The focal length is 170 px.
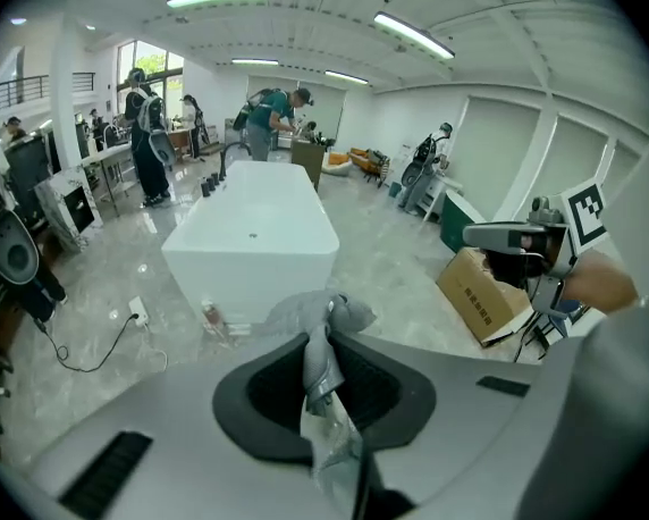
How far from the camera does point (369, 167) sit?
14.370 feet

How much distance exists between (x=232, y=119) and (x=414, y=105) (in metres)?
5.32

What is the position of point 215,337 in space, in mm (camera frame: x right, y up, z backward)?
(-628, -463, -844)

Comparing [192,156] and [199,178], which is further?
[192,156]

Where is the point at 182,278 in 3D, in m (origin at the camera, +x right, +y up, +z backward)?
(-0.632, -0.092, -0.623)

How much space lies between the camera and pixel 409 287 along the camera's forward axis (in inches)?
59.25

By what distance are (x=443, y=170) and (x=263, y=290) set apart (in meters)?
3.38

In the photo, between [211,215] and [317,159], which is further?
[317,159]

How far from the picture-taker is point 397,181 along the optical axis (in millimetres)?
3809

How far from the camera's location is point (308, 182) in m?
1.34

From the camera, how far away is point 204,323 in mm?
860

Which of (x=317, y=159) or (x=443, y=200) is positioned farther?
(x=443, y=200)

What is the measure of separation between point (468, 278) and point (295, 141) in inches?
101.15

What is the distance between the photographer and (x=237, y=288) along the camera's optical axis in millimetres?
741

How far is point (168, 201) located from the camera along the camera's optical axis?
1707mm

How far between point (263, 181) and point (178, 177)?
2568 millimetres

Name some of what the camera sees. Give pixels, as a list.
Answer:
- mat (329,317)
- tub (255,214)

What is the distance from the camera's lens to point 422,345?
1091 mm
